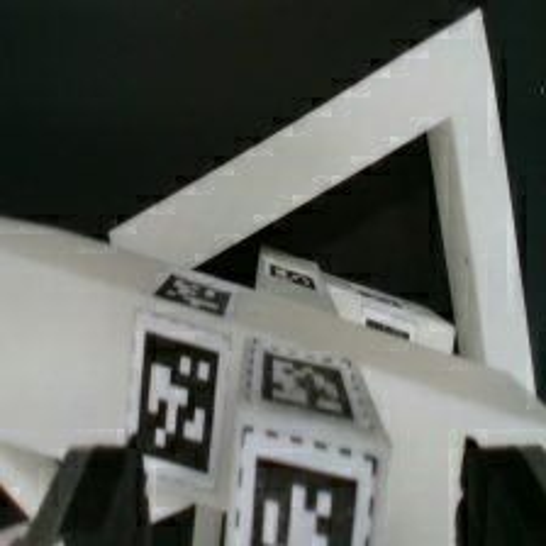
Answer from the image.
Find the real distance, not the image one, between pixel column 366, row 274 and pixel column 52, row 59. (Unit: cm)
Approximately 16.9 cm
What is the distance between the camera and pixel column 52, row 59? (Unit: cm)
Approximately 19.2 cm
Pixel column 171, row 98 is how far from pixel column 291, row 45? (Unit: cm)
Approximately 6.2 cm
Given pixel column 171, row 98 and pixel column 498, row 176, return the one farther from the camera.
Pixel column 171, row 98
